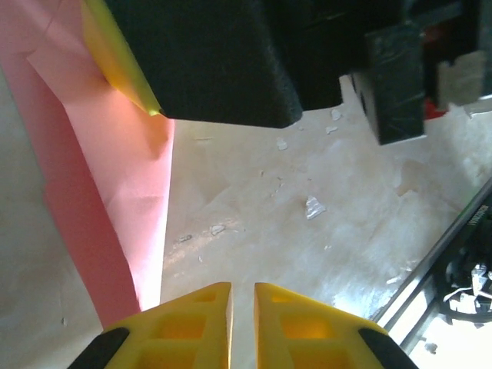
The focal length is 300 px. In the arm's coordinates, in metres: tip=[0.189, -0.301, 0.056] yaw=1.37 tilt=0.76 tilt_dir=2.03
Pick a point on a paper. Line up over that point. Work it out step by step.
Paper: pixel (115, 200)
Going straight down, the gripper lands at: (182, 266)
Offset right in the image ≈ -0.027 m
Offset up in the image ≈ 0.029 m
Image right, in the arm's axes = (cos(yaw), sin(yaw)) = (cos(1.37), sin(1.37)) = (0.199, 0.980)
Image up, in the arm's axes = (-sin(yaw), cos(yaw)) = (-0.980, 0.199)
Move = offset right · image right + offset up · image up = -0.027 · (0.199, 0.980) + 0.029 · (-0.980, 0.199) = (-0.034, -0.021) m
New position = tip + move = (0.189, -0.301) + (-0.034, -0.021) = (0.155, -0.322) m
Distance to move = √((-0.034)² + (-0.021)²) = 0.040 m
Lined up to begin with (within 0.02 m)? 0.040 ≥ 0.02, so no
